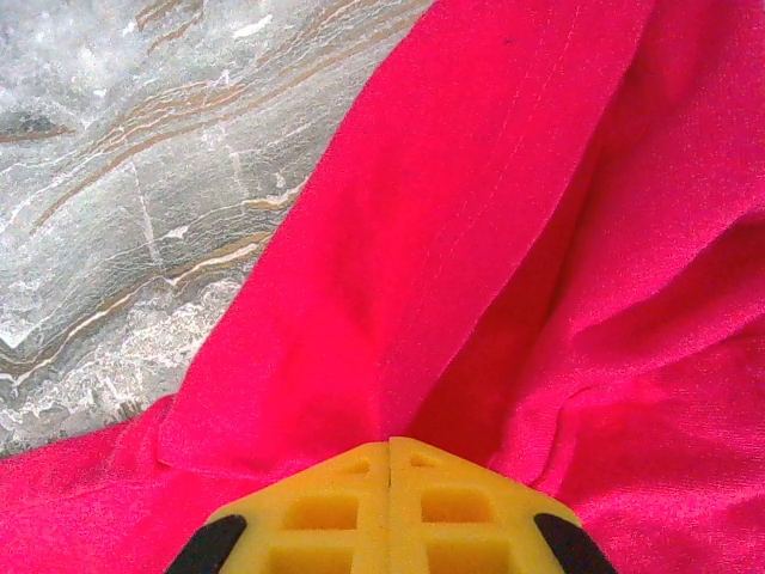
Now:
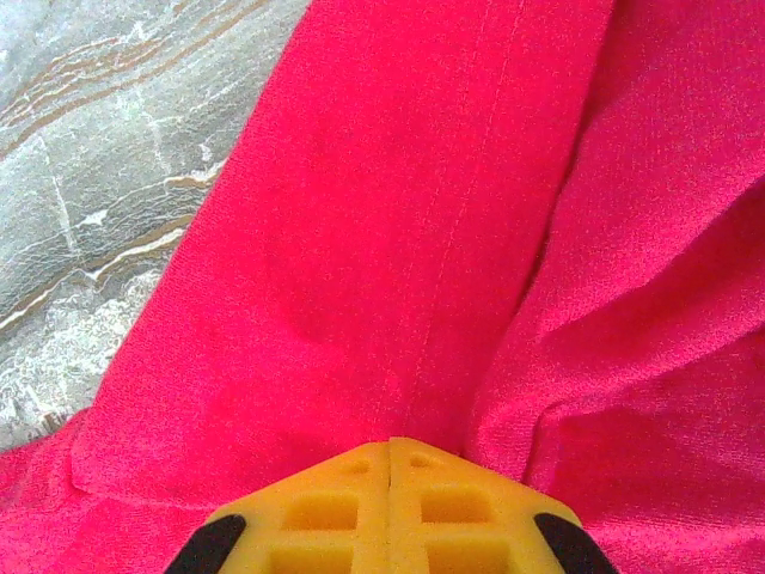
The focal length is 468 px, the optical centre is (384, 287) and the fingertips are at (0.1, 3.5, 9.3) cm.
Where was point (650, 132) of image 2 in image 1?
[654, 183]
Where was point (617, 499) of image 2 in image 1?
[626, 472]
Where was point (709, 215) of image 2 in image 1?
[700, 246]
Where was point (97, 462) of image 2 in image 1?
[180, 441]
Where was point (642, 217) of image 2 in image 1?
[649, 245]
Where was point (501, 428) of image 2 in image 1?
[532, 413]
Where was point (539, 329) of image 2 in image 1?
[567, 331]
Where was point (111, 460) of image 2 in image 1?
[192, 439]
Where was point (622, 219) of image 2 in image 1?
[633, 247]
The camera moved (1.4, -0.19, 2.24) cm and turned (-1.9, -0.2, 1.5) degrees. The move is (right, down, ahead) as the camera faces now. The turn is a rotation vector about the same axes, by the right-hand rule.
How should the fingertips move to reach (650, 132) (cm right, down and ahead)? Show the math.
Match in image 1: (654, 183)
Lens distortion: small
With the camera's turn undone = (654, 183) rotated by (1.9, 0.2, -1.5) degrees = (655, 159)
Shift in y = 159 − 132 = 27 px
Pixels from centre = 159 − 287 = -128 px
Depth = (focal length × move down − pixels from centre × move ahead) / shift = (468 × (-0.19) − (-128) × 2.24) / 27 = (-88.92 − (-286.72)) / 27 = 197.8 / 27 = 7.3 cm
Right of the camera = (x − centre x) × depth / focal length = (650 − 384) × 7.3 / 468 = 4.1 cm
Down from the camera = (y − centre y) × depth / focal length = (132 − 287) × 7.3 / 468 = -2.4 cm
From the fingertips = (right, down, depth) − fingertips = (4.1, -2.4, 7.3) − (0.1, 3.5, 9.3) = (4.0, -5.9, -2.0) cm
Between the fingers? no
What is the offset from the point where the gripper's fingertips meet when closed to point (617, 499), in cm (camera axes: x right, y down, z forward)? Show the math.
Match in image 1: (626, 472)
Lens distortion: small
With the camera's turn undone = (626, 472) rotated by (1.9, 0.2, -1.5) degrees = (630, 448)
Shift in y = 448 − 499 = -51 px
Pixels from centre = 448 − 287 = 161 px
Depth = (focal length × move down − pixels from centre × move ahead) / shift = (468 × (-0.19) − 161 × 2.24) / (-51) = (-88.92 − 360.64) / (-51) = -449.56 / (-51) = 8.8 cm
Right of the camera = (x − centre x) × depth / focal length = (617 − 384) × 8.8 / 468 = 4.4 cm
Down from the camera = (y − centre y) × depth / focal length = (499 − 287) × 8.8 / 468 = 4.0 cm
From the fingertips = (right, down, depth) − fingertips = (4.4, 4.0, 8.8) − (0.1, 3.5, 9.3) = (4.3, 0.5, -0.5) cm
Between the fingers? maybe
